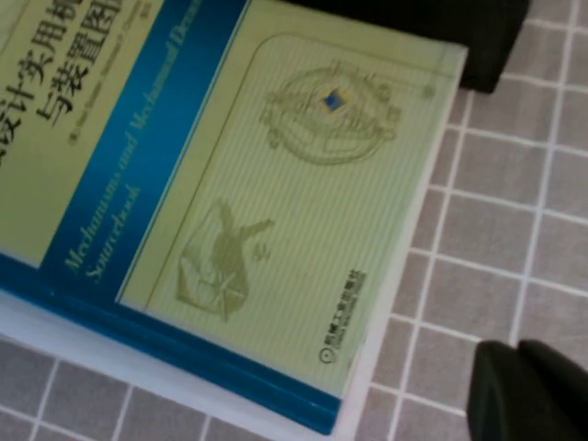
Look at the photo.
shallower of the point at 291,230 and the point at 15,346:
The point at 291,230
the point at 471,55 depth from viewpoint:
11.7 inches
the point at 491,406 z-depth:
4.0 inches
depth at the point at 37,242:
11.6 inches
